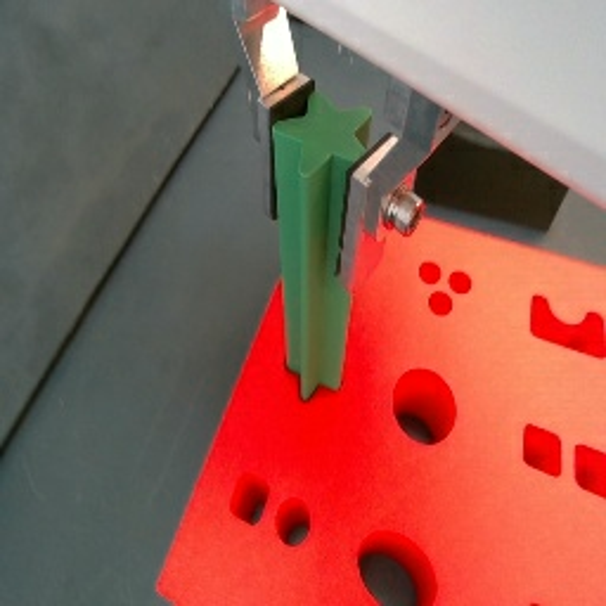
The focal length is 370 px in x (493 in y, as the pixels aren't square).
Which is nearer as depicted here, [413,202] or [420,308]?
[413,202]

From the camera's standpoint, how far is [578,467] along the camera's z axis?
20.6 centimetres

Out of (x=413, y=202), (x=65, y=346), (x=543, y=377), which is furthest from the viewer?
(x=65, y=346)

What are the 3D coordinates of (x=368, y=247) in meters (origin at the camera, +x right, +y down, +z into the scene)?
(0.024, -0.014, 0.123)

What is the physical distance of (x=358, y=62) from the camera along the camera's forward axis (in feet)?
1.53

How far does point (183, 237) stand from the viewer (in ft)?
1.17

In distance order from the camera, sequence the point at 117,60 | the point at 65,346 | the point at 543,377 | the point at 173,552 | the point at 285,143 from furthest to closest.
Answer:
the point at 117,60 → the point at 65,346 → the point at 543,377 → the point at 173,552 → the point at 285,143

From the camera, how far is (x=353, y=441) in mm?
207

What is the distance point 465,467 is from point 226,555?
0.13 m

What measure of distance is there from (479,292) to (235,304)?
0.19m

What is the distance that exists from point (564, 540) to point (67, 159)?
16.09 inches

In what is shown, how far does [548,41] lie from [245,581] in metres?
0.19

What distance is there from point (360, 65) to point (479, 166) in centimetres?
22.3

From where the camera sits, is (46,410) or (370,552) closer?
(370,552)

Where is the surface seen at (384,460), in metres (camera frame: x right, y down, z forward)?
(0.048, 0.063, 0.201)

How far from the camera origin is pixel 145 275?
341mm

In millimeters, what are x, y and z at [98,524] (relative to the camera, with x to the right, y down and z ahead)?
(-133, 110, 247)

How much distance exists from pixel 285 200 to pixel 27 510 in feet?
0.84

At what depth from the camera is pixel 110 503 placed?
0.828 feet

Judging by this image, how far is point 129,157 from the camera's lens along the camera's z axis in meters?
0.36

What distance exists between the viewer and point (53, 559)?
0.24m

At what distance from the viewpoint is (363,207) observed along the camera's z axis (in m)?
0.11

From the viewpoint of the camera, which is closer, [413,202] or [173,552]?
[413,202]
